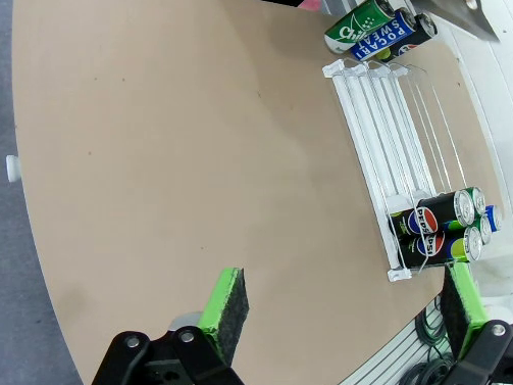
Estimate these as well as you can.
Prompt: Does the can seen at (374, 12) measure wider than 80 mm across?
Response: No

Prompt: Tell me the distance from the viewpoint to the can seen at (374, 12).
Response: 55.1 cm

